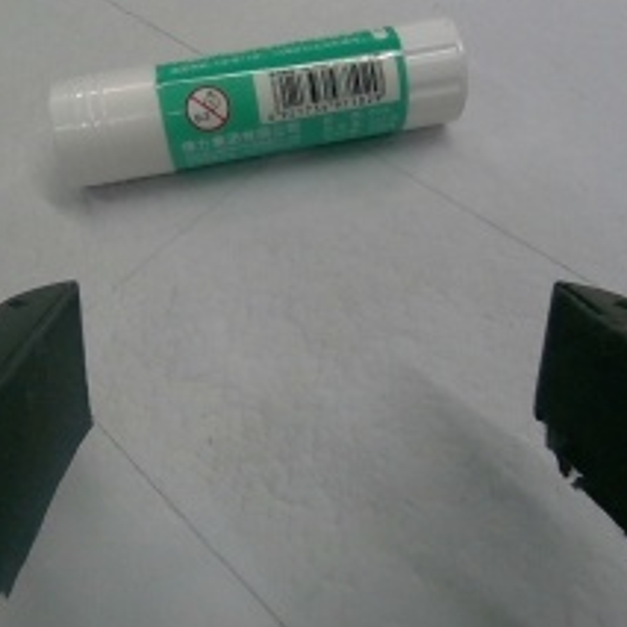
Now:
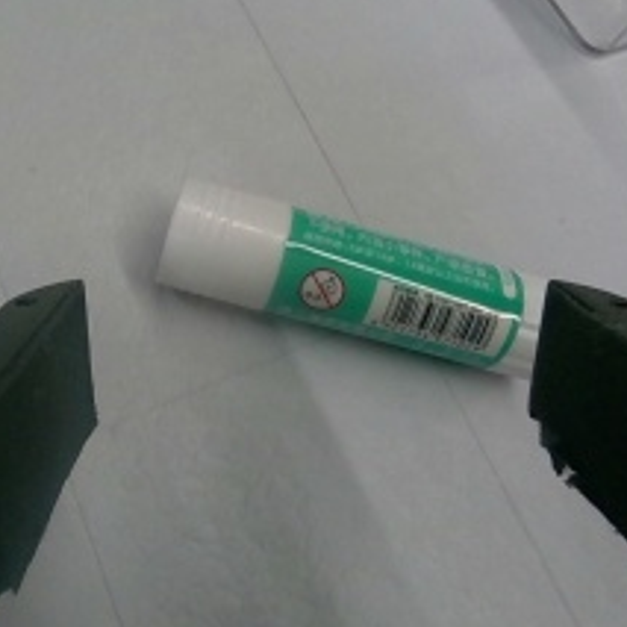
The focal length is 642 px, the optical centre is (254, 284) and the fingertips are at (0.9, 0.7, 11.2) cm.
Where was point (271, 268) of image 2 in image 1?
[153, 112]
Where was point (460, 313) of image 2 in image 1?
[342, 70]
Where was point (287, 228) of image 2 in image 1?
[153, 77]
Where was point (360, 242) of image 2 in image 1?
[223, 57]
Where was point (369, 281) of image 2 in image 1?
[245, 80]
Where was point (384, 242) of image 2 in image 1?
[246, 53]
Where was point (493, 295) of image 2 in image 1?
[366, 44]
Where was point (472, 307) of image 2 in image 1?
[350, 61]
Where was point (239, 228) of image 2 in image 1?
[110, 93]
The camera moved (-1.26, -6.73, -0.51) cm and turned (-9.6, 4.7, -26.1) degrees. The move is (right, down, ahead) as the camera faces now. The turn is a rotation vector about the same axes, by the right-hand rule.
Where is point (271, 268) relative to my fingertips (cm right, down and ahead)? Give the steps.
Match in image 1: (153, 112)
Lens distortion: small
Without the rotation = (153, 112) rotated by (9.6, -4.7, 26.1) degrees = (210, -51)
Parallax in y = -51 - 268 = -319 px
Pixels from centre = -51 - 284 = -335 px
Depth = (focal length · move down - pixels from centre · move ahead) / parallax = (642 · (-6.73) - (-335) · (-0.51)) / (-319) = (-4320.66 - 170.85) / (-319) = -4491.51 / (-319) = 14.1 cm
Right of the camera = (x - centre x) · depth / focal length = (271 - 254) · 14.1 / 642 = 0.4 cm
Down from the camera = (y - centre y) · depth / focal length = (268 - 284) · 14.1 / 642 = -0.4 cm
Offset = (right, down, depth) - fingertips = (0.4, -0.4, 14.1) - (0.9, 0.7, 11.2) = (-0.5, -1.1, 2.9) cm
Between the fingers? no
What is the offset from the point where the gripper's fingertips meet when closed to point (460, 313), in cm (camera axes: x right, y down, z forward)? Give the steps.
Match in image 1: (342, 70)
Lens distortion: small
Without the rotation = (342, 70) rotated by (9.6, -4.7, 26.1) degrees = (409, 4)
Parallax in y = 4 - 313 = -309 px
Pixels from centre = 4 - 284 = -280 px
Depth = (focal length · move down - pixels from centre · move ahead) / parallax = (642 · (-6.73) - (-280) · (-0.51)) / (-309) = (-4320.66 - 142.8) / (-309) = -4463.46 / (-309) = 14.4 cm
Right of the camera = (x - centre x) · depth / focal length = (460 - 254) · 14.4 / 642 = 4.6 cm
Down from the camera = (y - centre y) · depth / focal length = (313 - 284) · 14.4 / 642 = 0.7 cm
Offset = (right, down, depth) - fingertips = (4.6, 0.7, 14.4) - (0.9, 0.7, 11.2) = (3.7, 0.0, 3.2) cm
Between the fingers? no
